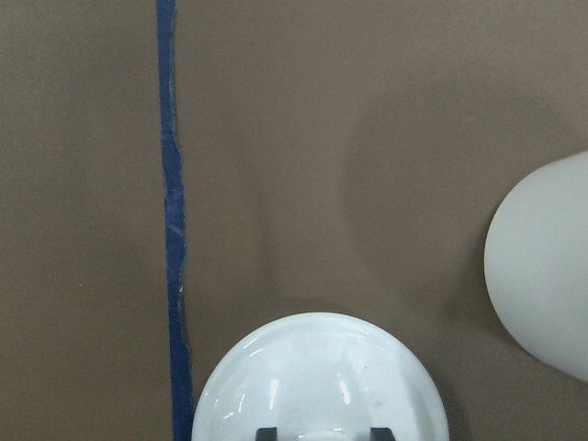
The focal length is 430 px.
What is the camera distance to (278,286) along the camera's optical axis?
0.199m

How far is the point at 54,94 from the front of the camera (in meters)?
0.204

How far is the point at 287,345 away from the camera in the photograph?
0.178 metres

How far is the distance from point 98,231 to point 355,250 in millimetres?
121

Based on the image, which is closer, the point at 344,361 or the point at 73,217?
the point at 344,361

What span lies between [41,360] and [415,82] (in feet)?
0.719

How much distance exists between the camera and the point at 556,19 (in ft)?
0.682

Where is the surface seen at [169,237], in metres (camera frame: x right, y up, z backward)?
(-0.058, -0.007, -0.200)

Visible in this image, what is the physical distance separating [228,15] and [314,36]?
43mm

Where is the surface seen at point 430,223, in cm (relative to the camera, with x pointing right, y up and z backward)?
(6.4, -0.1, -20.1)

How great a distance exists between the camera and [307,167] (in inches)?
7.97

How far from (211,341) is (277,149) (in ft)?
0.311

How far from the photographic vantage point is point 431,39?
0.207 m

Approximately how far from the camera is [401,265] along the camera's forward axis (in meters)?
0.200

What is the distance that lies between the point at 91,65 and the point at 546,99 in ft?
0.722

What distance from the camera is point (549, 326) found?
0.506 feet

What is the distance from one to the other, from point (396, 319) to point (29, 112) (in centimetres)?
20.0

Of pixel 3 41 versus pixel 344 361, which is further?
pixel 3 41

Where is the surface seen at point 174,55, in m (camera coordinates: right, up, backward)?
(-0.058, 0.080, -0.206)

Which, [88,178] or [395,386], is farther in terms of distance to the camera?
[88,178]

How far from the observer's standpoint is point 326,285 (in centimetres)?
19.9
